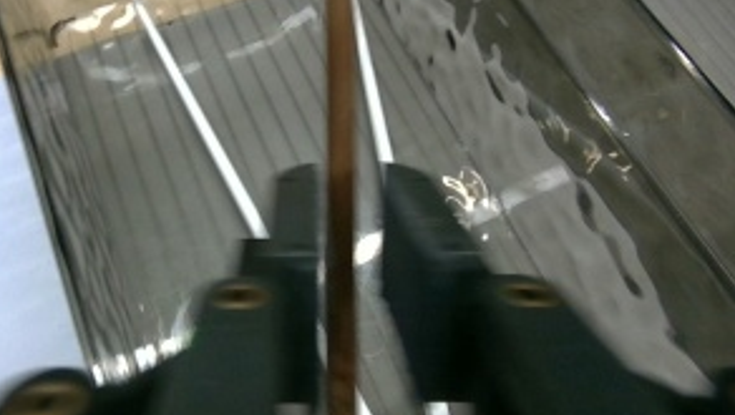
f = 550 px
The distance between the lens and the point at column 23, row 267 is 191 mm.
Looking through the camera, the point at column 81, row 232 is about 147 mm away.
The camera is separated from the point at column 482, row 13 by 193 mm.
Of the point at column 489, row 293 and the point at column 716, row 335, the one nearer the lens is the point at column 489, row 293.
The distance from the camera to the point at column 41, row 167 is 131 mm.
